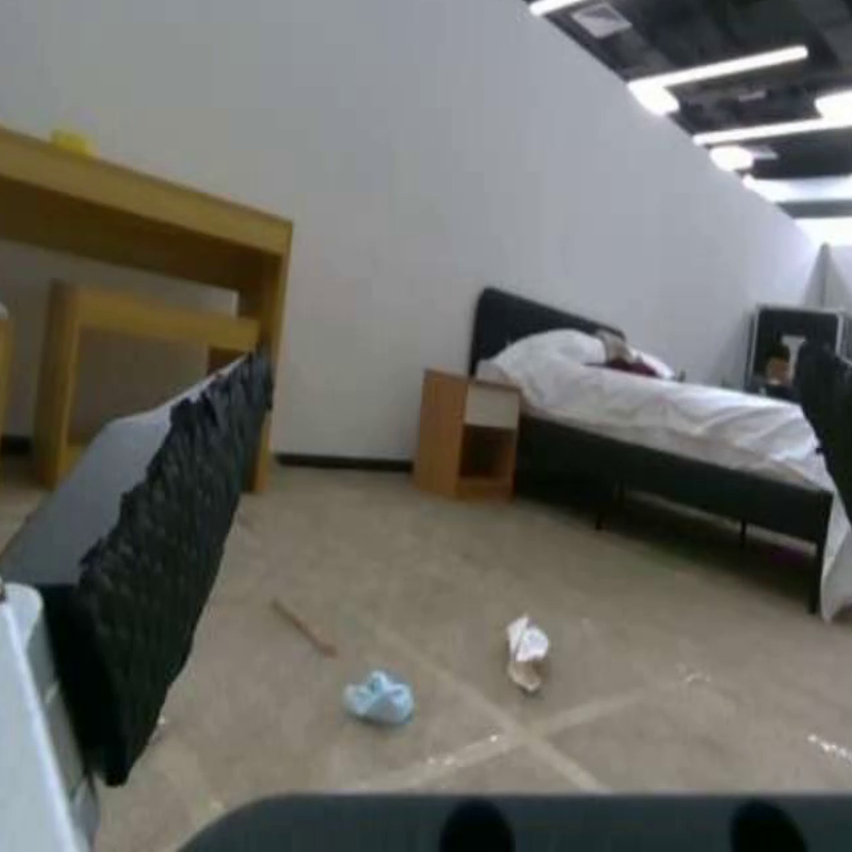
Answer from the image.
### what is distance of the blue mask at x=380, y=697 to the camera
1.073m.

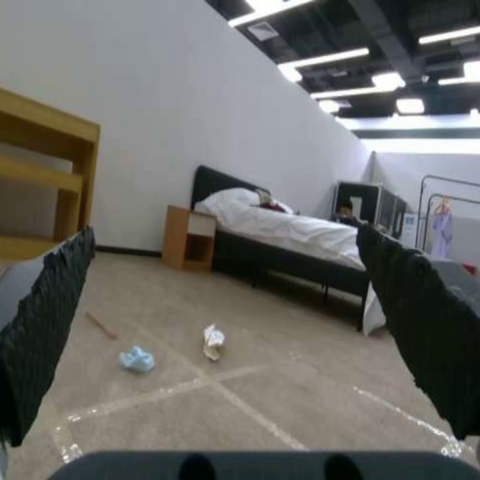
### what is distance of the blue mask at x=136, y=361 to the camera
1.070m.

